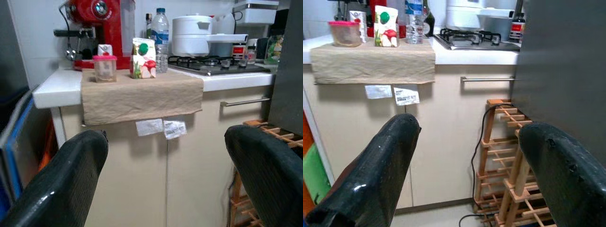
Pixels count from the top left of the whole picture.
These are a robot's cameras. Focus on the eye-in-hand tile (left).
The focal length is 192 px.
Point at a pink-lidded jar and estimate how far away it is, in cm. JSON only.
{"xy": [104, 68], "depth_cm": 48.1}
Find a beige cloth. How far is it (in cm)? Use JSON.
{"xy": [142, 94], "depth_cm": 47.5}
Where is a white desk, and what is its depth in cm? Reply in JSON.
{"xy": [52, 92], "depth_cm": 41.6}
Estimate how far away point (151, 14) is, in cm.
86.6
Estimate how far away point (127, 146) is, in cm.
53.2
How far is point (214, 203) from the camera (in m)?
0.752
